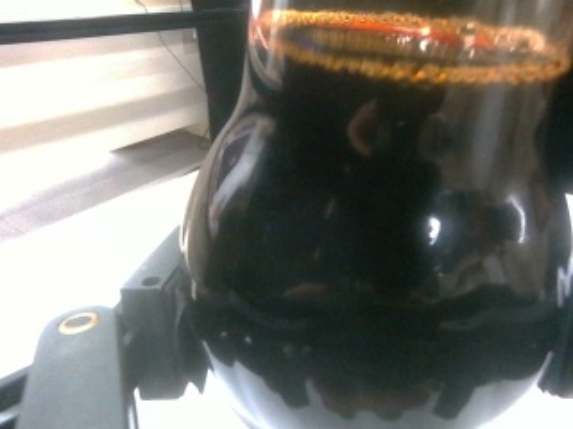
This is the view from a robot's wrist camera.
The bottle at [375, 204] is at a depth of 2.3 in.
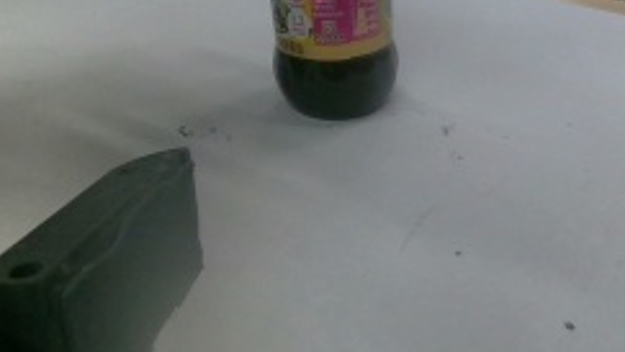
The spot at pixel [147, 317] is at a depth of 3.1 in.
